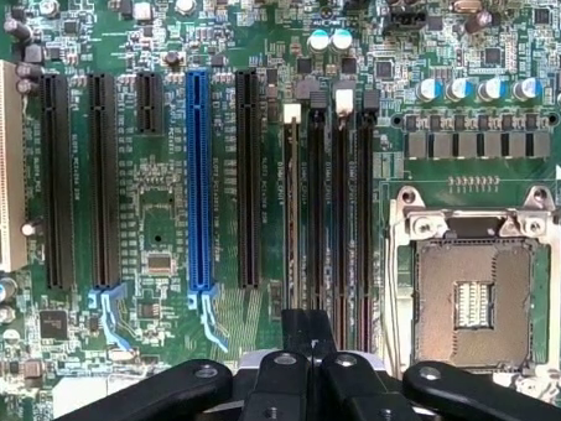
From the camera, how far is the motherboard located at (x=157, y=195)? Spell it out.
twenty-one centimetres
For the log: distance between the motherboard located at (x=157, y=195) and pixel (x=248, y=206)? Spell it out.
four centimetres
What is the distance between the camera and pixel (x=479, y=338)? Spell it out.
twenty-one centimetres
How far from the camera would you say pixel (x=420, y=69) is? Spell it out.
twenty-one centimetres
